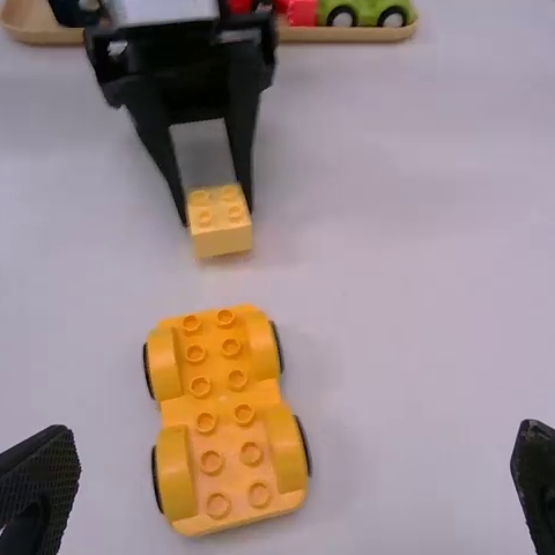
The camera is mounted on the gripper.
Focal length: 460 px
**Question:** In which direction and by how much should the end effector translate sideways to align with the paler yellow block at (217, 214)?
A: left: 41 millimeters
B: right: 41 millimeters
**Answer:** A: left: 41 millimeters

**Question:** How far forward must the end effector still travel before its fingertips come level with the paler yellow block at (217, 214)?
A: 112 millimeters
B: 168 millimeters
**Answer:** B: 168 millimeters

